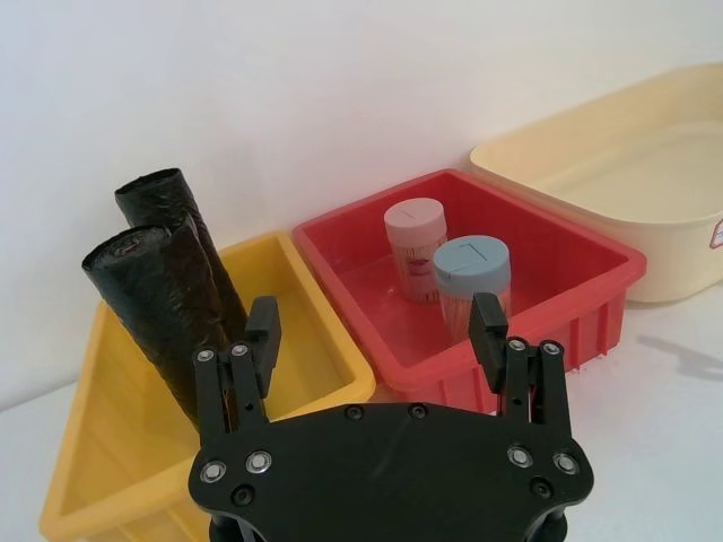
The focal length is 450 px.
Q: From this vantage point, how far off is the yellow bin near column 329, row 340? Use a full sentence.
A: In this image, the depth of the yellow bin near column 329, row 340 is roughly 305 mm.
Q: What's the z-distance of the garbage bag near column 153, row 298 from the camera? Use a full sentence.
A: The z-distance from the camera to the garbage bag near column 153, row 298 is 228 mm.
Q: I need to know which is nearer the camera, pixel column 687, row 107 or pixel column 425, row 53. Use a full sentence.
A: Of pixel column 425, row 53 and pixel column 687, row 107, the one nearer the lens is pixel column 425, row 53.
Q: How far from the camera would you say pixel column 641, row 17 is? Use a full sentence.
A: The depth at pixel column 641, row 17 is 505 mm.
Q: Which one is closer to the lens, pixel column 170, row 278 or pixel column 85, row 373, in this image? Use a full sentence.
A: Of pixel column 85, row 373 and pixel column 170, row 278, the one nearer the lens is pixel column 170, row 278.
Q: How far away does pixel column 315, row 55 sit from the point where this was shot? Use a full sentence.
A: In camera coordinates, pixel column 315, row 55 has a depth of 379 mm.
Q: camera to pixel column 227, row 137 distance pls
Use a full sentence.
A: Along the camera's viewing axis, pixel column 227, row 137 is 373 mm out.
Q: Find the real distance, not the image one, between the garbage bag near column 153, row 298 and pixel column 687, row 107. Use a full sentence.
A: The distance of the garbage bag near column 153, row 298 from pixel column 687, row 107 is about 689 mm.
